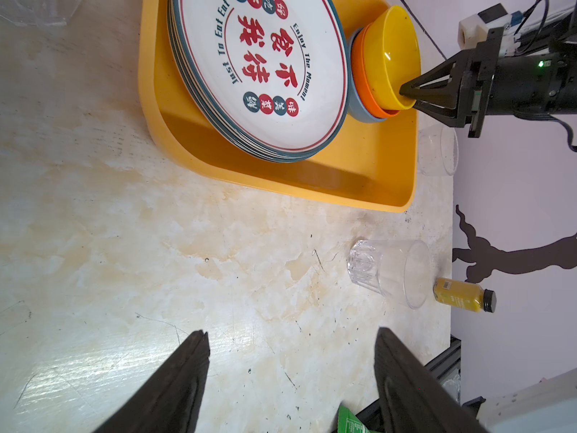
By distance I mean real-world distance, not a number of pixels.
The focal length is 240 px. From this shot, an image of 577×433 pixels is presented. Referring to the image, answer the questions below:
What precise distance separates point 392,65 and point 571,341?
0.685 metres

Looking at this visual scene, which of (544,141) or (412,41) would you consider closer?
(412,41)

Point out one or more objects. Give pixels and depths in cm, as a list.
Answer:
- orange bowl (360, 75): 28.5 cm
- blue bowl (362, 114): 32.6 cm

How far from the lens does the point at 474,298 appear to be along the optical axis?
51.1 cm

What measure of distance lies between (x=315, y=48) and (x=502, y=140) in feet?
2.131

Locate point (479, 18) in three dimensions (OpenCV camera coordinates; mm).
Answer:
(245, -238, 300)

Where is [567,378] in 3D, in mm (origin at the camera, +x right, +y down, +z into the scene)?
(351, 191, 313)

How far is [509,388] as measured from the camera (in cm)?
61.5

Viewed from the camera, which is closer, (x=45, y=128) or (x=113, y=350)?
(x=45, y=128)

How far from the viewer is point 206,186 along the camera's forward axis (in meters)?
0.229

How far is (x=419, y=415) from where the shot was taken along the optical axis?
0.214 feet

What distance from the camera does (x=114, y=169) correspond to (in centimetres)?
18.4

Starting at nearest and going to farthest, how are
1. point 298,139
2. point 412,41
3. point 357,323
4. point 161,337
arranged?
point 161,337 → point 298,139 → point 412,41 → point 357,323

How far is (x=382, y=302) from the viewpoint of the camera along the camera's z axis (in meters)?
0.432

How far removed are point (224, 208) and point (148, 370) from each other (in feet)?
0.464

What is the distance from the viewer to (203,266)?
23.0 centimetres

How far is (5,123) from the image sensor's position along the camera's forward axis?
0.487 ft

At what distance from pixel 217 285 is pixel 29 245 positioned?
0.136 meters
